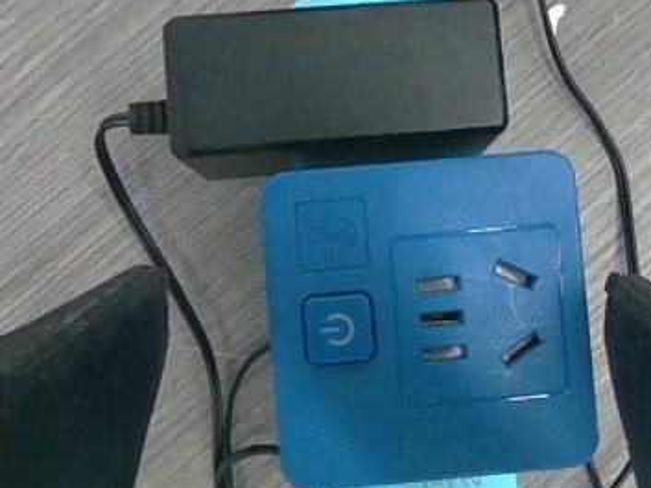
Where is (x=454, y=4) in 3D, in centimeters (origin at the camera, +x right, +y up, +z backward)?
(2.6, 4.9, -15.8)

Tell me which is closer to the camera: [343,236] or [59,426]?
[59,426]

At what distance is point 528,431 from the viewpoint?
0.14 meters

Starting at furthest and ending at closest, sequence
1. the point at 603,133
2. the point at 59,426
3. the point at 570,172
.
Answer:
the point at 603,133, the point at 570,172, the point at 59,426

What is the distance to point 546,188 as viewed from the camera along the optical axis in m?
0.14

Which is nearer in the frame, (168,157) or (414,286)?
(414,286)

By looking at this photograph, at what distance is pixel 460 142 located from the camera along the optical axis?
0.558 ft

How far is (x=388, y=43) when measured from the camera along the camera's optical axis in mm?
162

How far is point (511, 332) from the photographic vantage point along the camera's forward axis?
14.4 cm

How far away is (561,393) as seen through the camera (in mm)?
144

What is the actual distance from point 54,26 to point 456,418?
6.70 inches

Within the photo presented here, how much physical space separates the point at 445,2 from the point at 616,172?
103 mm

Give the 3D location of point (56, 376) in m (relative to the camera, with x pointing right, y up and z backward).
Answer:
(-0.033, -0.016, -0.105)

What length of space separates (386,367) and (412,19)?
7.1 cm

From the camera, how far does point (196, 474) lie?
9.53 inches

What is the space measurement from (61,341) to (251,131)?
0.07 meters

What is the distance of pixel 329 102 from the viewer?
0.533 feet

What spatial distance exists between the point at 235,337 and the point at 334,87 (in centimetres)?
10.2

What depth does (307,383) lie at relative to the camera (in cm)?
14.7

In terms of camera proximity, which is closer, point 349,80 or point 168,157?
point 349,80

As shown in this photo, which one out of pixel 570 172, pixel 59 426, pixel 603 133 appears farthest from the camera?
pixel 603 133

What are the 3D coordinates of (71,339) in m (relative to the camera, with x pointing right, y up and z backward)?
(-0.033, -0.012, -0.109)
